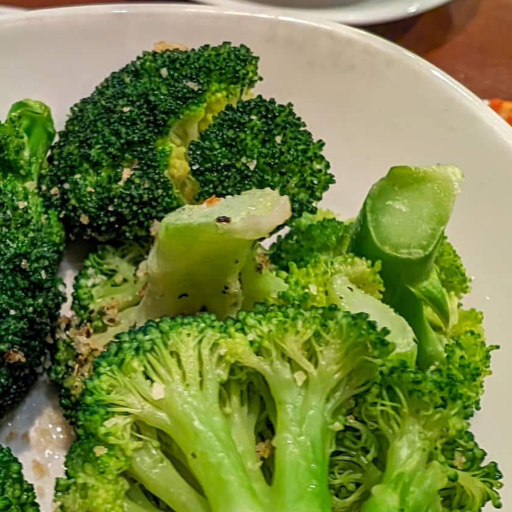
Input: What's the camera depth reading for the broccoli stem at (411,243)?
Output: about 0.20 metres
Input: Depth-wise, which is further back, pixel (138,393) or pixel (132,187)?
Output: pixel (132,187)
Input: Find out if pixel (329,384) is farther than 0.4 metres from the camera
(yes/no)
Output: no
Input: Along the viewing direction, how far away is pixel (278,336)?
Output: about 0.18 metres
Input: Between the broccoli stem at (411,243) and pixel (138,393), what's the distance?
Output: about 0.07 metres
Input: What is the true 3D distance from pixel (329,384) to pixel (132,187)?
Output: about 0.07 metres
